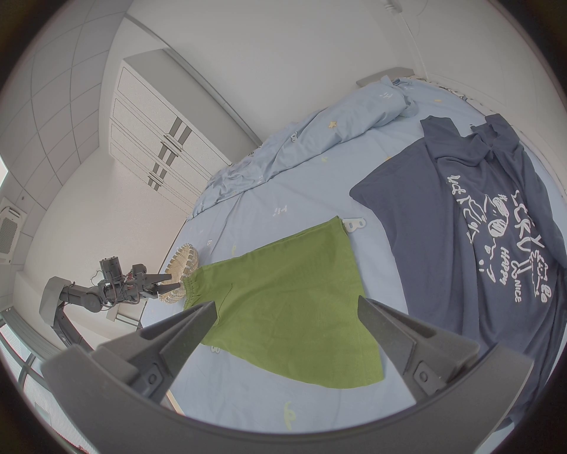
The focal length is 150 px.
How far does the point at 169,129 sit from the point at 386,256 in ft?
5.725

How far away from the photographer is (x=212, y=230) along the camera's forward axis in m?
0.716

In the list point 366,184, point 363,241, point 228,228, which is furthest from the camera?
point 228,228

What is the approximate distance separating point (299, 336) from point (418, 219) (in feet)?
0.846

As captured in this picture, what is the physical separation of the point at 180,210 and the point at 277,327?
2.664 meters

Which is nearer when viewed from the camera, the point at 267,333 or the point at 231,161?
the point at 267,333

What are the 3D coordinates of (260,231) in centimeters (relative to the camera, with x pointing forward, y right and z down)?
(45.8, -6.8, 1.2)

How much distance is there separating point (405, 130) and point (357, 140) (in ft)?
0.501

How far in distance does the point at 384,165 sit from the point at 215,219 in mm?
772

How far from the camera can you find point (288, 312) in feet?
0.781

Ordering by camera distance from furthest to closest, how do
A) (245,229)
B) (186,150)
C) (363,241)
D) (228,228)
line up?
(186,150) > (228,228) > (245,229) > (363,241)

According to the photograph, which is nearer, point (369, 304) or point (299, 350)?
point (369, 304)

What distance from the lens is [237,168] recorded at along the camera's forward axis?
2.987ft

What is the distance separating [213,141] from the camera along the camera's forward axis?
1.173m

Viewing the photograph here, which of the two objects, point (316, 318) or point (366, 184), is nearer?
point (316, 318)

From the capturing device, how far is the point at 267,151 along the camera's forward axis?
71.2 cm

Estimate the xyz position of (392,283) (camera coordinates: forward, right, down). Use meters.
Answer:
(0.185, 0.158, 0.080)

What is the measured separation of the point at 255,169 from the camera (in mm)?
685

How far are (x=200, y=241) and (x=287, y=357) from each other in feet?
2.359

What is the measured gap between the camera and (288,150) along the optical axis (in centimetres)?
57.7

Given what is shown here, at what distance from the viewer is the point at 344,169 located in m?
0.384

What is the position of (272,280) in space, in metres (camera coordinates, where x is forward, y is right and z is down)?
(0.278, -0.020, 0.099)

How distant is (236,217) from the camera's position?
2.042ft
